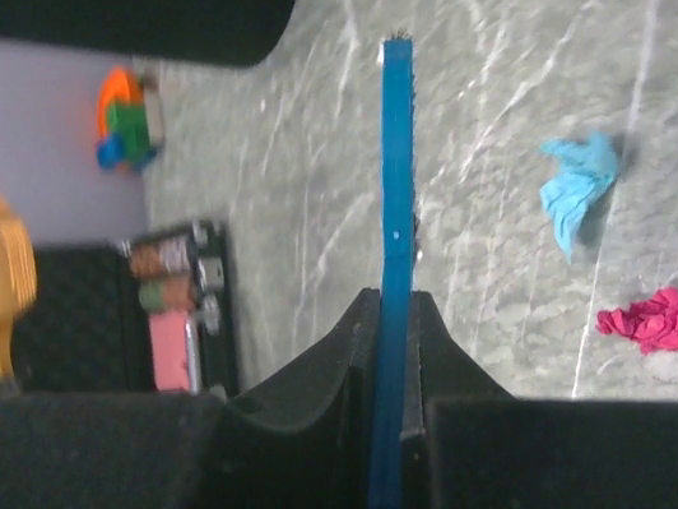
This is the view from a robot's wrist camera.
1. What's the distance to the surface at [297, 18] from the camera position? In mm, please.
~520 millimetres
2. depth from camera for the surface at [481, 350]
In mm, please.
~375 millimetres
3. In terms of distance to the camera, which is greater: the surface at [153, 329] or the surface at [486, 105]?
The surface at [153, 329]
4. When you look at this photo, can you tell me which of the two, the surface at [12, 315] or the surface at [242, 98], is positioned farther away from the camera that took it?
The surface at [242, 98]
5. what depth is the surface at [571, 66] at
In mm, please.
~309 millimetres
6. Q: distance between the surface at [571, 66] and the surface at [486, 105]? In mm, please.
~64 millimetres
